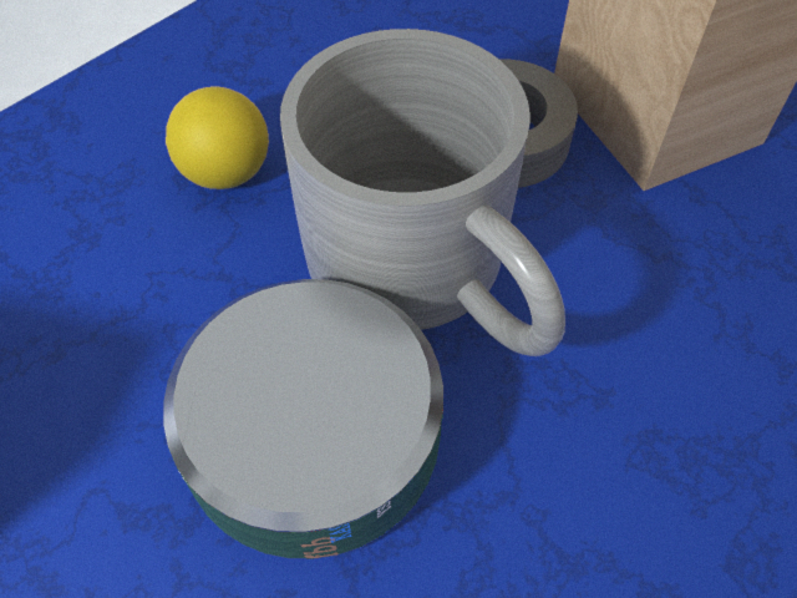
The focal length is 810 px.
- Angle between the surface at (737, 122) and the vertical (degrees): 0
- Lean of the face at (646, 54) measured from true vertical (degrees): 0
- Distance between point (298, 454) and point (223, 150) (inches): 5
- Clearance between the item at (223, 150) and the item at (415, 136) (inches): 1
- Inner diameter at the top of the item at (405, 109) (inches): 3
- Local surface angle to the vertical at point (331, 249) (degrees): 1
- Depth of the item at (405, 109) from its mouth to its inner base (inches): 3
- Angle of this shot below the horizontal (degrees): 56
